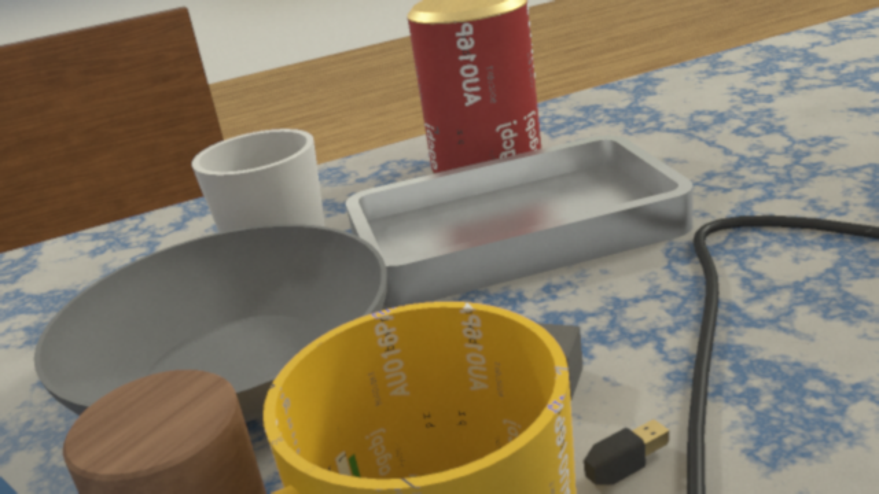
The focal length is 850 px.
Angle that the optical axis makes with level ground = 26 deg
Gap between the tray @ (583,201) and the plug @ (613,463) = 5.4 in
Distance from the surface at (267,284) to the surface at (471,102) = 6.7 in
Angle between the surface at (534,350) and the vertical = 0 deg
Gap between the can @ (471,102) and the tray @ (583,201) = 0.5 in
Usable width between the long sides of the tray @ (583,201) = 3.6 in
